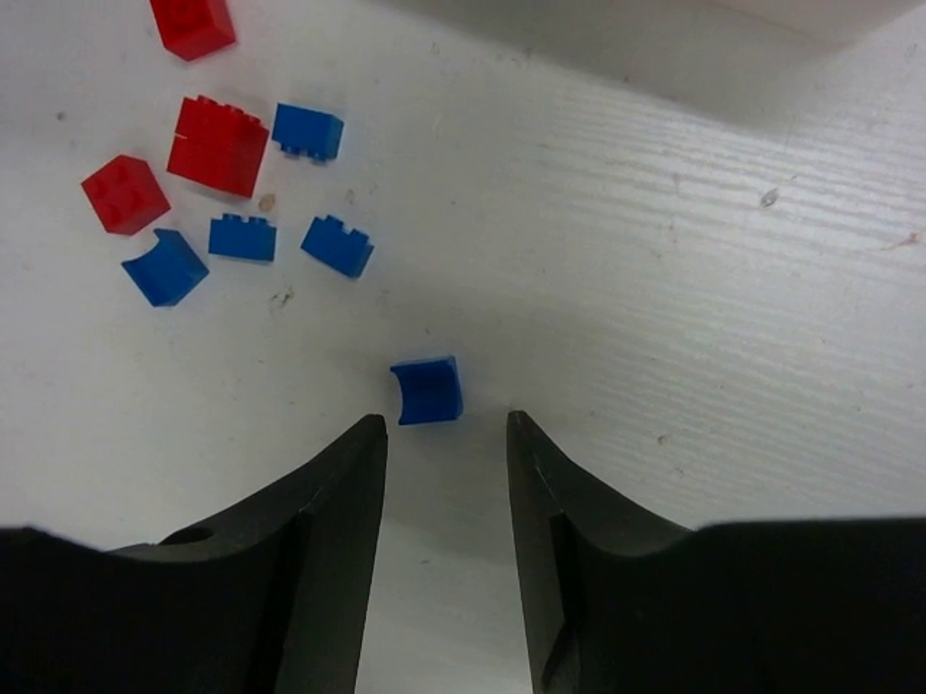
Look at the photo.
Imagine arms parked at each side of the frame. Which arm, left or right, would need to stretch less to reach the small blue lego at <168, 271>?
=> left
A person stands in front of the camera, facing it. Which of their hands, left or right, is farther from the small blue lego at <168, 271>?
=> left
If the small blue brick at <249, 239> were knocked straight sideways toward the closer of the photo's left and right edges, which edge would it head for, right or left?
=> left
